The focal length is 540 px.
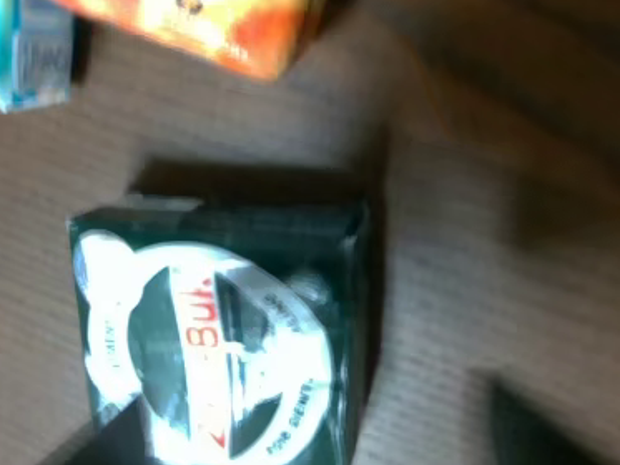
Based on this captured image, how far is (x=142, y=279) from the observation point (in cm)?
11.2

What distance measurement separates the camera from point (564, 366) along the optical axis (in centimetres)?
12.4

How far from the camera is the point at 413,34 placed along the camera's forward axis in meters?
0.110

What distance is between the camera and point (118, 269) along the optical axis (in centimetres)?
11.3

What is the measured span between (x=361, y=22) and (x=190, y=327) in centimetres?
7.3

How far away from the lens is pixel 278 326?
108 mm

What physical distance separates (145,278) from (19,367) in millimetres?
80

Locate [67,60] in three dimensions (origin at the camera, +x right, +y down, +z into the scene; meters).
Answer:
(-0.055, -0.039, 0.121)

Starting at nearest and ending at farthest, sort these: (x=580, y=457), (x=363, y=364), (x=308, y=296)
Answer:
(x=580, y=457), (x=308, y=296), (x=363, y=364)

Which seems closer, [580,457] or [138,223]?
[580,457]

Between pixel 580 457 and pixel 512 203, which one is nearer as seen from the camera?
pixel 580 457

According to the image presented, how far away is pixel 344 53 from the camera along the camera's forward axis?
0.374ft

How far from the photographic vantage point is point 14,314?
155 mm

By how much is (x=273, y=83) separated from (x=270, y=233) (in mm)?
35

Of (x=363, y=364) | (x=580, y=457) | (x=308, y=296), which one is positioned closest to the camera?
(x=580, y=457)

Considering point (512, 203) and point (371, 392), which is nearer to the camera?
point (512, 203)

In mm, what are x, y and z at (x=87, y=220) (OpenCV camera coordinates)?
(-48, -3, 115)

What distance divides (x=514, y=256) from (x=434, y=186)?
2.3 cm

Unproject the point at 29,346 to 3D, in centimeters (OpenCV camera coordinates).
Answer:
(-8.3, 3.4, 15.8)

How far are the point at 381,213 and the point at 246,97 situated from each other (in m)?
0.040

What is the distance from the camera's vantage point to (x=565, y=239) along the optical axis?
116 millimetres

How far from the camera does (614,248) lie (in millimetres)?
114
